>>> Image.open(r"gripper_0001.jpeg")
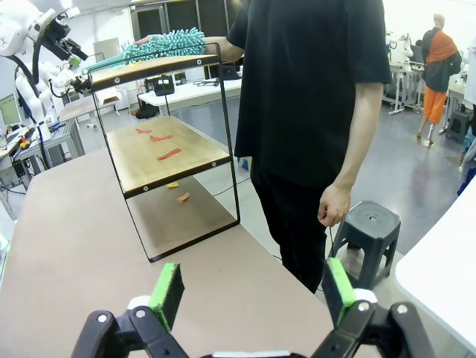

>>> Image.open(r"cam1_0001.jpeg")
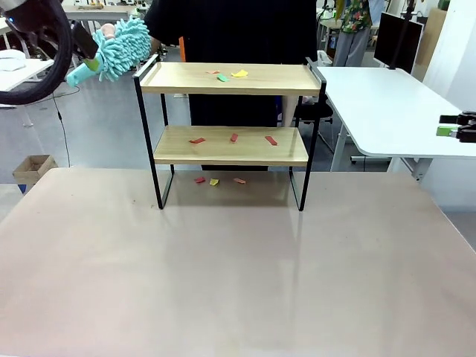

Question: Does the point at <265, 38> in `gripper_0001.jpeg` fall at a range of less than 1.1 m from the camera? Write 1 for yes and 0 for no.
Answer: 1

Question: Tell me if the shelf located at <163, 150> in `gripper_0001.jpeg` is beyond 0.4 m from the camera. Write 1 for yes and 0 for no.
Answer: 1

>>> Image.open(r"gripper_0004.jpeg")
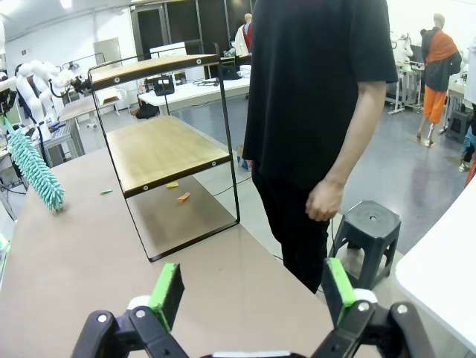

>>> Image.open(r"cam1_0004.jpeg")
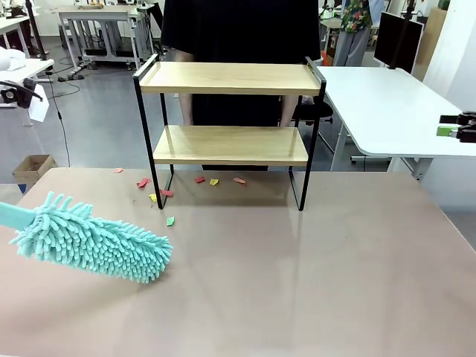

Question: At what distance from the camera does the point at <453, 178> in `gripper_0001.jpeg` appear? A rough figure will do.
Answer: around 1.93 m

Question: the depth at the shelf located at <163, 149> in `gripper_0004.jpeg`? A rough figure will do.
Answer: around 0.55 m

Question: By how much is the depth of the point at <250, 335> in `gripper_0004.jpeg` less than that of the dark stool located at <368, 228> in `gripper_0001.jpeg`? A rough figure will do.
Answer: 0.74 m

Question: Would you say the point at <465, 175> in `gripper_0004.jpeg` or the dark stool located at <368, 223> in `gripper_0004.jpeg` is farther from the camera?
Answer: the point at <465, 175> in `gripper_0004.jpeg`

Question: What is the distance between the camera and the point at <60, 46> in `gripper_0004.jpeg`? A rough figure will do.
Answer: around 4.25 m

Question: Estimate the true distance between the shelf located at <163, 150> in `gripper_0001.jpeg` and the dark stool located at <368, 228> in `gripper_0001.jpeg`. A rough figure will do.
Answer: around 0.95 m

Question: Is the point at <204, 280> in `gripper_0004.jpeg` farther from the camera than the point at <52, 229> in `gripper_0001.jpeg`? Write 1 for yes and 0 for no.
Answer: 0

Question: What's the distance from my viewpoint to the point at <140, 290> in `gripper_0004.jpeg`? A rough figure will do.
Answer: around 0.44 m

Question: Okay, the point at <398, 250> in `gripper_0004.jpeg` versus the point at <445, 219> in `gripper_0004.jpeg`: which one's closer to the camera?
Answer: the point at <445, 219> in `gripper_0004.jpeg`

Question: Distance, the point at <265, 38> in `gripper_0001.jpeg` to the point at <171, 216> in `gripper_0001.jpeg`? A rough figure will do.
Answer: around 0.49 m

